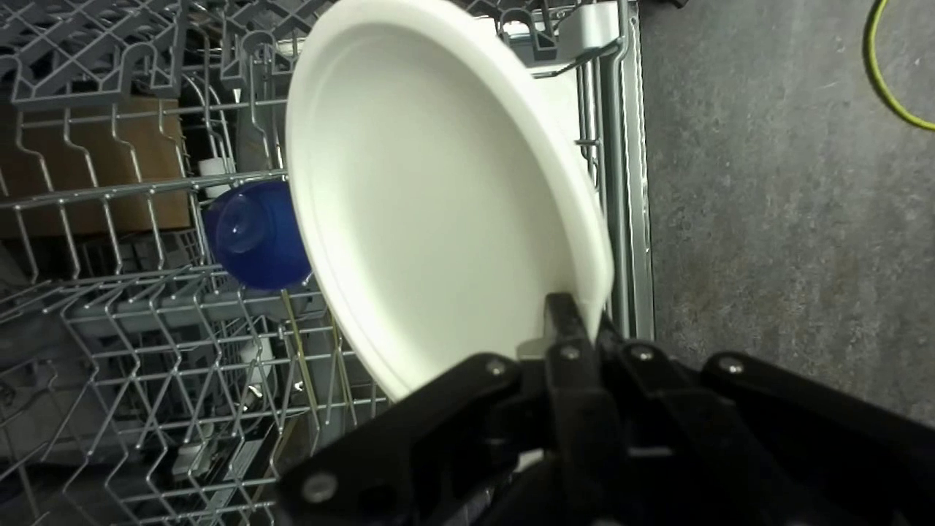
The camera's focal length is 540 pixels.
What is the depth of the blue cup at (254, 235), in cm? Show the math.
Physical span ≈ 7.4 cm
Edges: (240, 185), (269, 290)
Apparent span = √((269 − 240)² + (290 − 185)²) = 109 px
Distance from the camera = focal length × physical span ÷ apparent span = 540 × 7.4 ÷ 109 = 36.7 cm
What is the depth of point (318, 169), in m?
0.237
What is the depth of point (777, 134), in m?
1.079
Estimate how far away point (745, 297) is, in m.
1.146
